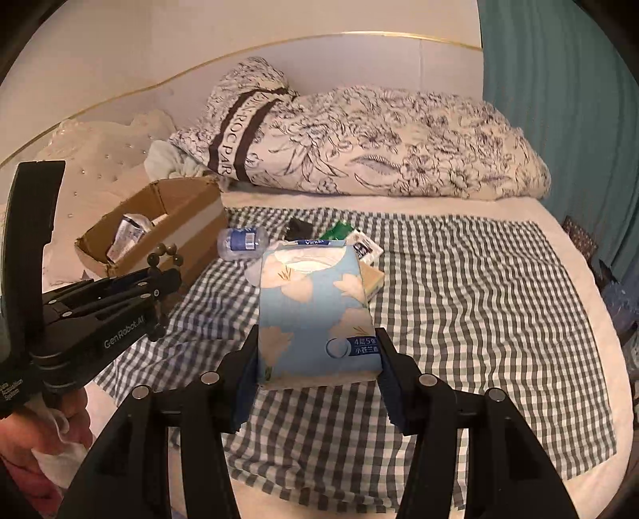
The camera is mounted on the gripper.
**Question:** Do you think the spot at column 205, row 146 or the spot at column 179, row 317 is closer to the camera? Tell me briefly.
**Answer:** Closer: the spot at column 179, row 317

**Question:** farther from camera: the spot at column 174, row 96 or the spot at column 197, row 299? Tell me briefly.
**Answer:** My answer is the spot at column 174, row 96.

**Question:** Compute the depth of the spot at column 250, row 359 in camera coordinates. Tell me briefly.
**Answer:** Estimated at 88mm.

**Question:** Estimate the camera's range to the spot at column 493, row 312. Tell me briefly.
**Answer:** It's roughly 305mm from the lens.

**Question:** Measure how far the spot at column 179, row 317 and the spot at column 174, row 96 are from each other. Tell me briefly.
**Answer:** 1756mm

**Question:** What is the distance between the camera and the spot at column 183, row 103? Tell me briefly.
**Answer:** Maybe 1246mm.

